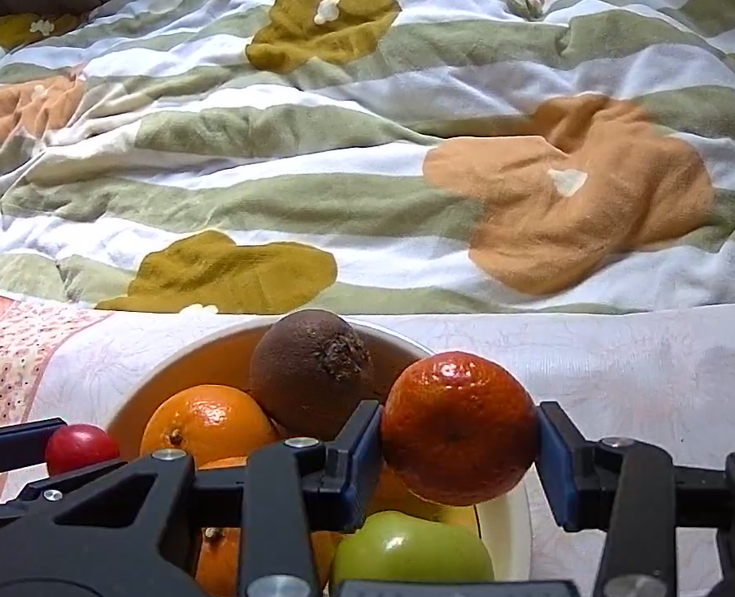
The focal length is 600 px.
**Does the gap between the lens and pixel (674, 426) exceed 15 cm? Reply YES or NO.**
YES

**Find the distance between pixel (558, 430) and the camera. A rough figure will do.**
5 in from the camera.

